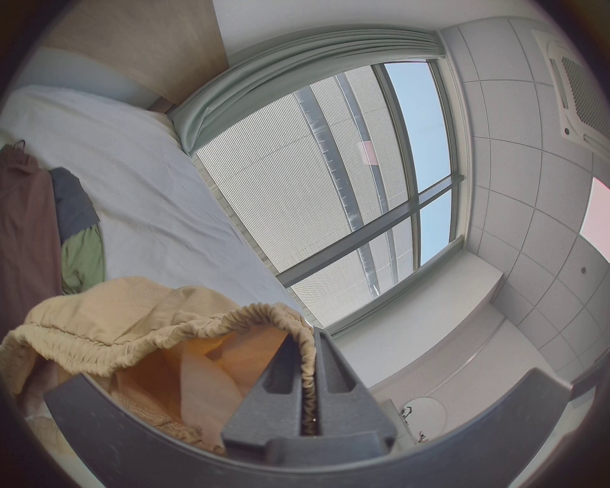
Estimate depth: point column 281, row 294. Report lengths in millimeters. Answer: roughly 1283 mm
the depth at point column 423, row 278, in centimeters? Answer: roughly 196.4 cm
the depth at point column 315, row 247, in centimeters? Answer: roughly 156.7 cm
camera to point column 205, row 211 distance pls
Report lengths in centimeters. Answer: roughly 76.0 cm
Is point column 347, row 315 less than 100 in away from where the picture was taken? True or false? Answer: true
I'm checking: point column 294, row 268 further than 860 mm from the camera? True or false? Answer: true
